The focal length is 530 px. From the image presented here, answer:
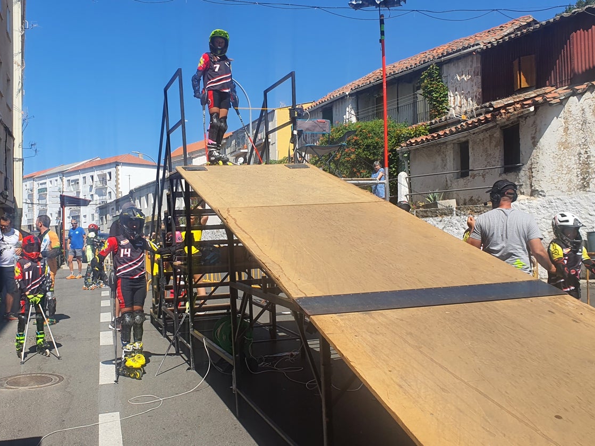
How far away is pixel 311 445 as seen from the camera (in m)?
4.04

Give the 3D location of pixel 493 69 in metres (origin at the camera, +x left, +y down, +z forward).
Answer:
(-8.25, -6.48, 22.20)

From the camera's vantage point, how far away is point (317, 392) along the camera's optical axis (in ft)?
17.8

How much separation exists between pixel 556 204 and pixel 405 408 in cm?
1470

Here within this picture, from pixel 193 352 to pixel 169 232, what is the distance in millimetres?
1734

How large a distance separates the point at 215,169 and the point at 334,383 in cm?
271

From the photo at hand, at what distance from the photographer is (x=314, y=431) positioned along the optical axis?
4.33 m

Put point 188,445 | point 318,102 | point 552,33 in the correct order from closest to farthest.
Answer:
point 188,445 < point 552,33 < point 318,102

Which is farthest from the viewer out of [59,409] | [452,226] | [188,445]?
[452,226]

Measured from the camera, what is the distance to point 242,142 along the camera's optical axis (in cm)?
3504

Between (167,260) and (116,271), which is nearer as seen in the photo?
(116,271)

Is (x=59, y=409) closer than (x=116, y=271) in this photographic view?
Yes

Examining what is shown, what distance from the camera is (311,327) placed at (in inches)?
263

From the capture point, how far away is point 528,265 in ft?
15.0

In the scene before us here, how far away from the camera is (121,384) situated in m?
5.79

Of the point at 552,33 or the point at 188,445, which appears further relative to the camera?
the point at 552,33

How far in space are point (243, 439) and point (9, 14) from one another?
2820 cm

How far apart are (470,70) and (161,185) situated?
1892 cm

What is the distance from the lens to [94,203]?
2552 inches

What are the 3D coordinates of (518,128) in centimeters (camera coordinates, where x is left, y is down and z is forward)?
(-699, -300, 1664)

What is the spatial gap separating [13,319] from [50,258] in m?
1.68

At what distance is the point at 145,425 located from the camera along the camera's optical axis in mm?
4569

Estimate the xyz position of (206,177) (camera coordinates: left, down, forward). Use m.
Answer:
(0.96, -0.48, 5.52)
